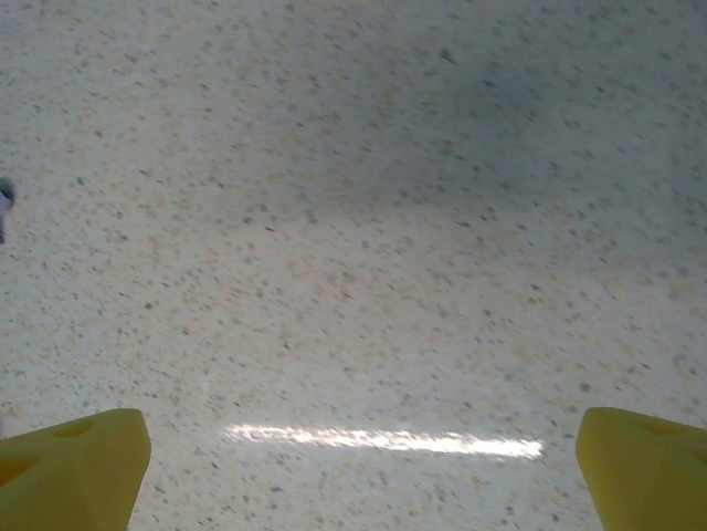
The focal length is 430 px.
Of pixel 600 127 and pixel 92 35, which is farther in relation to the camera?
pixel 92 35

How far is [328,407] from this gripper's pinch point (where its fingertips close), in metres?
0.11

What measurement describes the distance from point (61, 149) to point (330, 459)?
0.21m

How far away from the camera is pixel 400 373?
0.19 metres

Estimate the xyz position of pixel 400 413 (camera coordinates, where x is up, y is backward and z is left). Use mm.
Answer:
(-63, -191, -20)

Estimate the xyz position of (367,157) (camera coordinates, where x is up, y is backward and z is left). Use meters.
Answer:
(0.048, -0.185, -0.005)

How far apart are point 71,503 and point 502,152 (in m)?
0.17

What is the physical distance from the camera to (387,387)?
191 mm

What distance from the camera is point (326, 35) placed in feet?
0.60

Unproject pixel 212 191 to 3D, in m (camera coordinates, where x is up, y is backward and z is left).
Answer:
(0.037, -0.204, 0.067)

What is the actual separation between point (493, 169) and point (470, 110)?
26 mm

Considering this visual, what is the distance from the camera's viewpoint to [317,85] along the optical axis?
18.7 cm

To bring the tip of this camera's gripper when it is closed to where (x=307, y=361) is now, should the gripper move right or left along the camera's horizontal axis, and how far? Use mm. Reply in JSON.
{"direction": "left", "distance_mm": 23}

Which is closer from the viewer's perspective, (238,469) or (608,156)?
(608,156)

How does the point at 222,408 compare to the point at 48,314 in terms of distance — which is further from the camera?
the point at 48,314

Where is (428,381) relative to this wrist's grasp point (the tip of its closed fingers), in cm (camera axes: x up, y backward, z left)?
(-1.3, -9.4, -3.0)

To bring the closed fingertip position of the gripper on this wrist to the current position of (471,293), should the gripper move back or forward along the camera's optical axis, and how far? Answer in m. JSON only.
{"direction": "forward", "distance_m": 0.086}

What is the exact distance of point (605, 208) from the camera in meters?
0.16

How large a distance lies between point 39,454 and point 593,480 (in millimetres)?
104

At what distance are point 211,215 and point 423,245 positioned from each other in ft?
0.33

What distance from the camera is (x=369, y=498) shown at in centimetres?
19.8

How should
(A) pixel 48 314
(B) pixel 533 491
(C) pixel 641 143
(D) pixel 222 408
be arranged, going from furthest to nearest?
(A) pixel 48 314 > (D) pixel 222 408 > (B) pixel 533 491 > (C) pixel 641 143

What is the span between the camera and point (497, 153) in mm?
172

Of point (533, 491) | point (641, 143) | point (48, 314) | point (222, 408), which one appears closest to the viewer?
point (641, 143)

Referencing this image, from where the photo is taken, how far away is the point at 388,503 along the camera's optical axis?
0.642 feet

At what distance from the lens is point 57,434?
0.258ft

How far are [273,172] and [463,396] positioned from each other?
0.13 m
